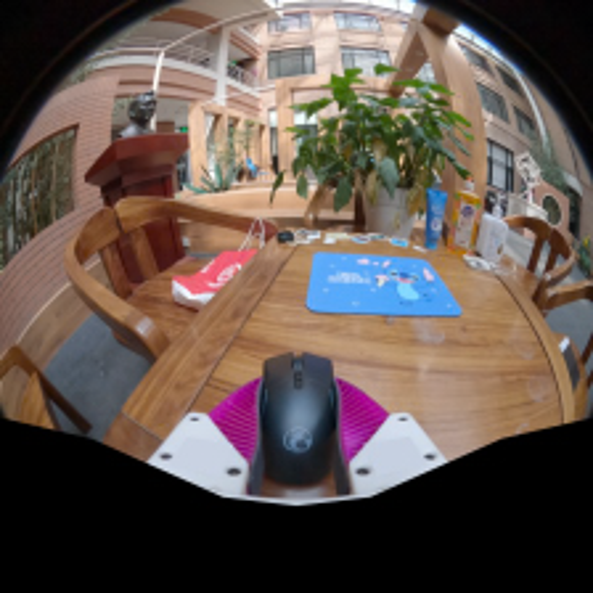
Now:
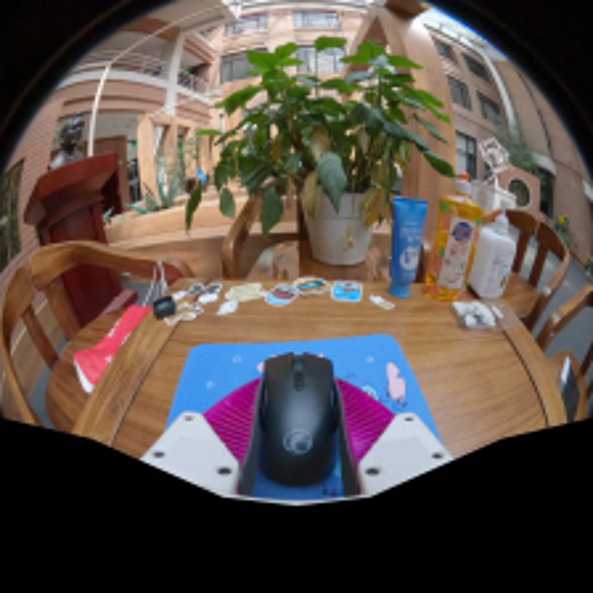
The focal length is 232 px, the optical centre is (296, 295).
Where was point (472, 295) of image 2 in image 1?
[477, 254]
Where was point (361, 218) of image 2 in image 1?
[406, 207]
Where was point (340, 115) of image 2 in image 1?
[392, 127]
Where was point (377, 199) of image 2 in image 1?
[418, 196]
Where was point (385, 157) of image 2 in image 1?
[426, 163]
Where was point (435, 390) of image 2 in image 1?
[450, 282]
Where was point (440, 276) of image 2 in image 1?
[455, 238]
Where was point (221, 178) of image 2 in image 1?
[298, 167]
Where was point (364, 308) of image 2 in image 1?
[410, 249]
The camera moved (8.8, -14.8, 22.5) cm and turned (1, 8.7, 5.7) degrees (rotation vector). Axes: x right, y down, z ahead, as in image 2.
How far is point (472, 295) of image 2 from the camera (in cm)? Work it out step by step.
Match in image 1: (477, 254)
Lens distortion: too large to triangulate
Estimated depth ~ 35.1 cm
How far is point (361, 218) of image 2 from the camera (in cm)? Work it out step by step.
Match in image 1: (406, 207)
Lens distortion: too large to triangulate
Estimated depth ~ 69.1 cm
